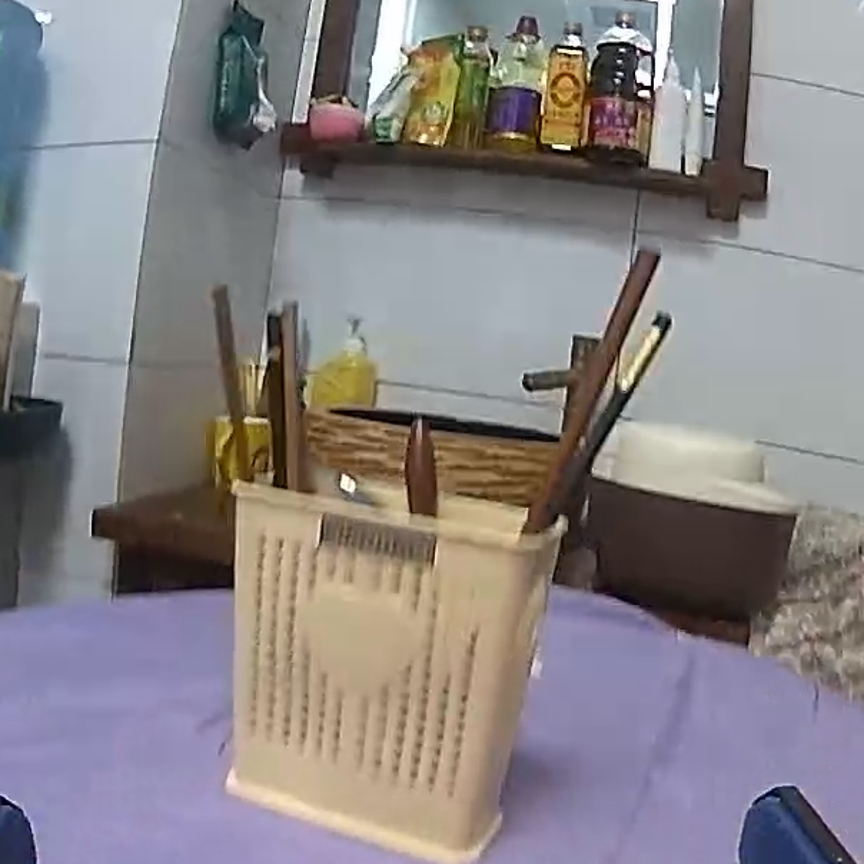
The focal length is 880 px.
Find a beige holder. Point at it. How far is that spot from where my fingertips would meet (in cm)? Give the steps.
Where the fingertips would meet: at (395, 787), depth ~ 12.9 cm
Beige holder: at (384, 631), depth ~ 37.3 cm
Ahead = object depth - fingertip depth = 37.3 - 12.9 = 24.4 cm
Right of the fingertips ~ -0.3 cm
Down from the fingertips ~ 0.0 cm
Distance = sqrt(ahead**2 + right**2 + down**2) = sqrt(24.4**2 + (-0.3)**2 + 0.0**2) = 24.4 cm
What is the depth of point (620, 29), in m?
1.127
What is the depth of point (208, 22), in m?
1.059
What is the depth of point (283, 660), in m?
0.397
